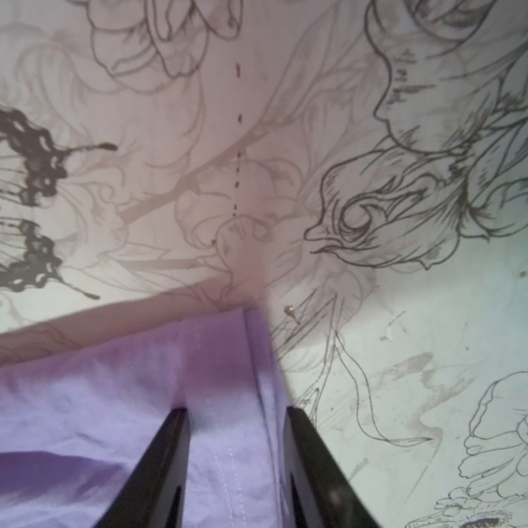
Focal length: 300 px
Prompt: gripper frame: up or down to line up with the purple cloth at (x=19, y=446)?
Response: down

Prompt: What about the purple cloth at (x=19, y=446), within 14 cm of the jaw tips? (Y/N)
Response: Y

